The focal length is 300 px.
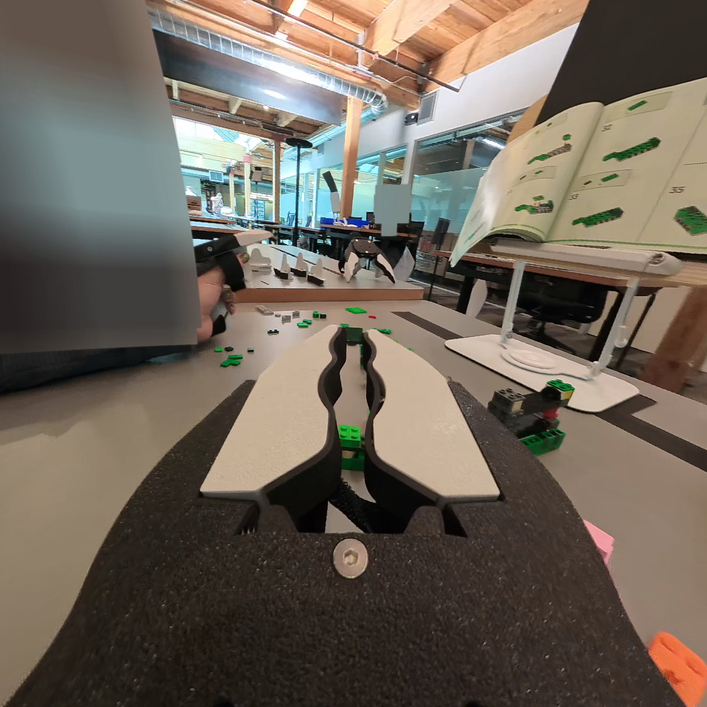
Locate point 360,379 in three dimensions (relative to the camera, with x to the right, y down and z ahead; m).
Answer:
(0.008, 0.031, 0.351)

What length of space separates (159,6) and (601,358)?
5187 mm

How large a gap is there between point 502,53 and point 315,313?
532.1 centimetres

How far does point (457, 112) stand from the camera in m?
4.521

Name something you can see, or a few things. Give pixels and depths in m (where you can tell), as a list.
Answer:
- pink block (600, 543)
- white stand (535, 359): 0.438 m
- grey table (115, 401): 0.263 m
- open instruction booklet (612, 172): 0.342 m
- dark green brick (354, 336)

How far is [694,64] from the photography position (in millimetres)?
305

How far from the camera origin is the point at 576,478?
0.234 m

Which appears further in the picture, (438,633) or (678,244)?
(678,244)

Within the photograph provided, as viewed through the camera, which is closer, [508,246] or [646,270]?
[646,270]

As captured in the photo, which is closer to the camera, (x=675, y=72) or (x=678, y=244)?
(x=678, y=244)

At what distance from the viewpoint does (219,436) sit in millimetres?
75

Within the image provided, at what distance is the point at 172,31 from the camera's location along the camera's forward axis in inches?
130.32

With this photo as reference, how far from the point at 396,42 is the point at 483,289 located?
3.642 metres

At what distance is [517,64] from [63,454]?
5509 mm

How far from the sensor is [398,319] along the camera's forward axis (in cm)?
61.5

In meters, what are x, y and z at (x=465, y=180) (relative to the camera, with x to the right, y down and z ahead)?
(1.763, -2.724, 4.664)

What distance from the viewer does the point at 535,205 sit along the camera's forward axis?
0.363 m

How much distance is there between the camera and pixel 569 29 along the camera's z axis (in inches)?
125.44
